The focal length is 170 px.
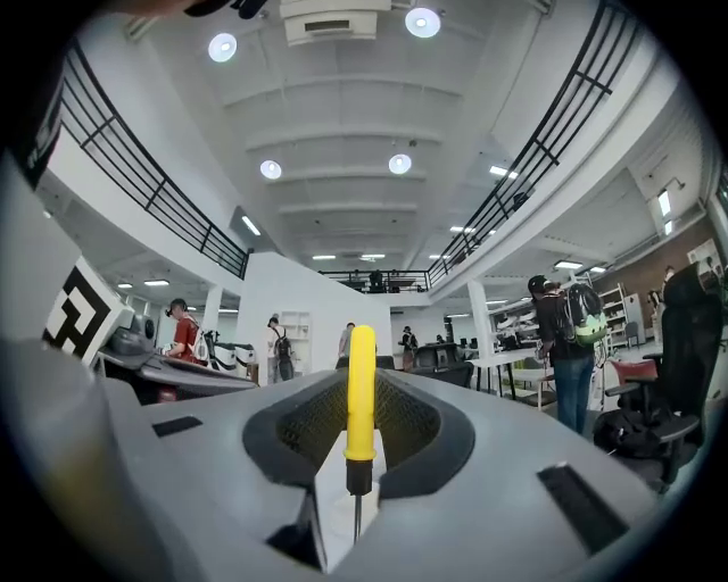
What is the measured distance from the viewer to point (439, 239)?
20.872 feet

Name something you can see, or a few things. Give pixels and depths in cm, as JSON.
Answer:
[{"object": "yellow-handled screwdriver", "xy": [361, 384], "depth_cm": 10.4}]

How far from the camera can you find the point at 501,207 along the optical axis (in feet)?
8.087

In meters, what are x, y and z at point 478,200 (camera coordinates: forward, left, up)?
(4.636, -3.664, 2.865)

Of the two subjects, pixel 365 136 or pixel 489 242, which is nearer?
pixel 489 242

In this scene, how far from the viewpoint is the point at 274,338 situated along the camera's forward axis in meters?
2.944

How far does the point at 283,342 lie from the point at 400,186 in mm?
5364

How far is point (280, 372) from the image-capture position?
282.0 cm

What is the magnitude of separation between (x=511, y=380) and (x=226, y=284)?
5.788 m

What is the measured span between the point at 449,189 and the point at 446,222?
68.69 inches

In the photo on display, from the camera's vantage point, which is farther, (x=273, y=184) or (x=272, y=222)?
(x=272, y=222)

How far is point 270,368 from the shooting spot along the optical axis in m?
2.760

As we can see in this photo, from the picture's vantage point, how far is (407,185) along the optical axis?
192.47 inches

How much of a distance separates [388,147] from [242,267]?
5152mm

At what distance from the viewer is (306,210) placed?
5.554 meters

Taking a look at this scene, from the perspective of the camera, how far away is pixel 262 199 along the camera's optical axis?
4.626 meters

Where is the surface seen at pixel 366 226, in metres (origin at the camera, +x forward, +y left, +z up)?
(6.443, -0.052, 2.408)

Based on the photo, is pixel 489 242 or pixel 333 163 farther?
pixel 333 163
